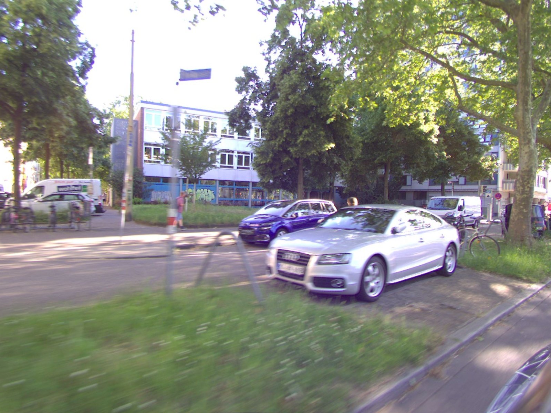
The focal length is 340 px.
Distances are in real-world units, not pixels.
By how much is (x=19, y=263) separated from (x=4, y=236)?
5126 mm

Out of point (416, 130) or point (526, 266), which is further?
point (416, 130)

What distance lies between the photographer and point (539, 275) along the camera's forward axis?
24.1 ft

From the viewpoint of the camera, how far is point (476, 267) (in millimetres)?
7860

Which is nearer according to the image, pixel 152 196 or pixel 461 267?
pixel 461 267

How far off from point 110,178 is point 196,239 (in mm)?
27071

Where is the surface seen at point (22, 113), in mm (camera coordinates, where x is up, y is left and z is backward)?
(4202, 11899, -15245)

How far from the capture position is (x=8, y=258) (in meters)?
7.56

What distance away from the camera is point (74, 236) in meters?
11.1

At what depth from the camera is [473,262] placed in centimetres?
809

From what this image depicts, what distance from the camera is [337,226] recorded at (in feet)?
19.4

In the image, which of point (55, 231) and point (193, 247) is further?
point (55, 231)

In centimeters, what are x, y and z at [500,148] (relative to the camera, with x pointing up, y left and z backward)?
(805, -3226, -5138)

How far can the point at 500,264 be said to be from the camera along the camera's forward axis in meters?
7.89

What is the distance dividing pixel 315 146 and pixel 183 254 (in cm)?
1309

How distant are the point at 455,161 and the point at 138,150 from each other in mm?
34926

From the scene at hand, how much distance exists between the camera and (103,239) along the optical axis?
11.1 metres

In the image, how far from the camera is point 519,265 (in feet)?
26.2

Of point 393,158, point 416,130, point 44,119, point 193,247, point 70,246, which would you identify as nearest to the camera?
point 70,246

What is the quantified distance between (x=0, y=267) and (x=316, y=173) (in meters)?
22.1

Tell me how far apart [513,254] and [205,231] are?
10457 mm

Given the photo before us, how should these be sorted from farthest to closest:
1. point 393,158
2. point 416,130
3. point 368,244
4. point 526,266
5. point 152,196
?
1. point 152,196
2. point 393,158
3. point 416,130
4. point 526,266
5. point 368,244

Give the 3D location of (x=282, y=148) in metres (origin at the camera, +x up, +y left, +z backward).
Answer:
(3.41, -0.41, -20.97)
